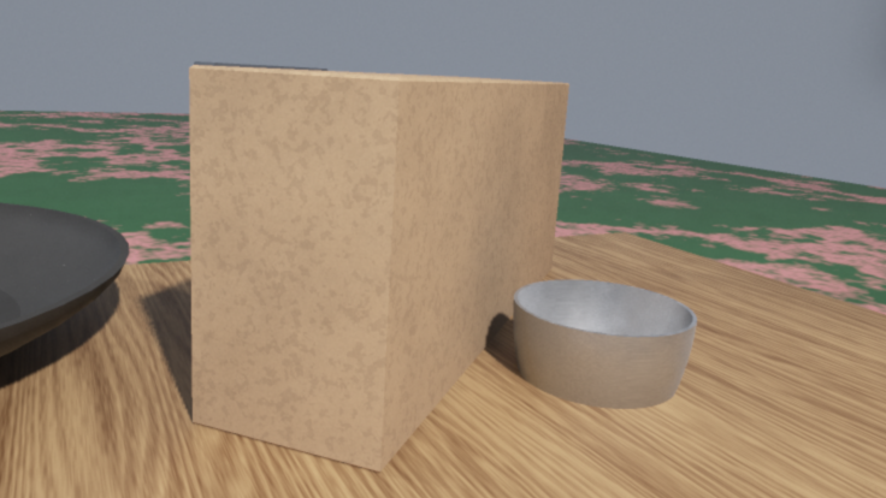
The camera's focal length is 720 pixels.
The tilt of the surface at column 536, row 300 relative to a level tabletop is 86°.
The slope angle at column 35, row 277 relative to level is 27°.
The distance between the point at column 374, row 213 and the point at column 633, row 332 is 0.151 meters.
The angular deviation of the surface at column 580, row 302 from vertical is 5°.
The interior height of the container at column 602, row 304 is 0.020 meters.
